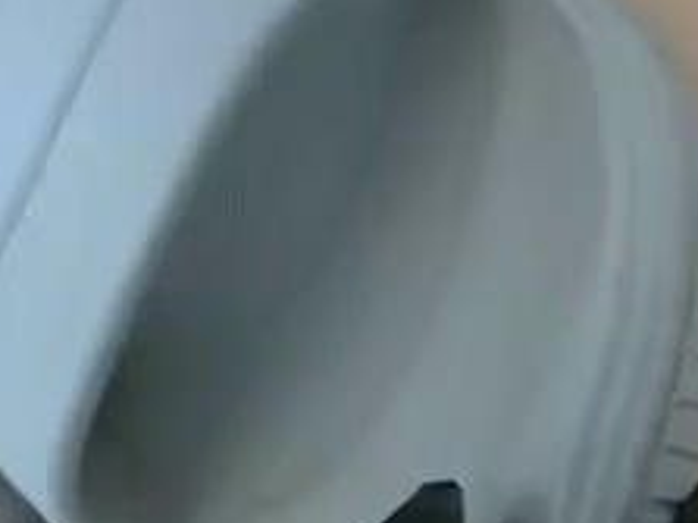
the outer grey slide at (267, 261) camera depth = 0.140 meters
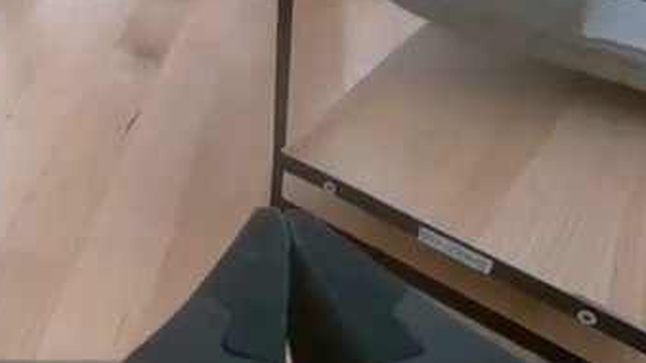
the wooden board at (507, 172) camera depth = 0.341 meters
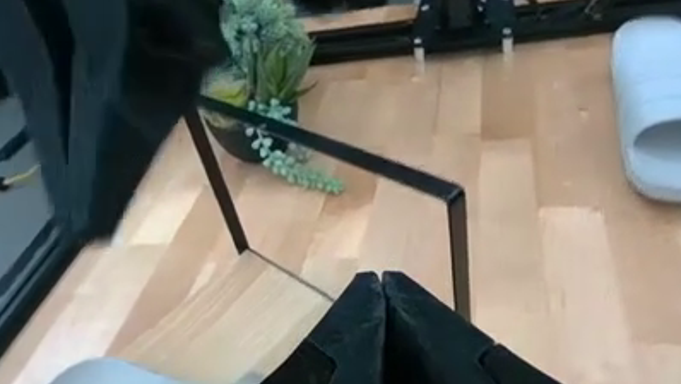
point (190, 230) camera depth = 0.548 meters
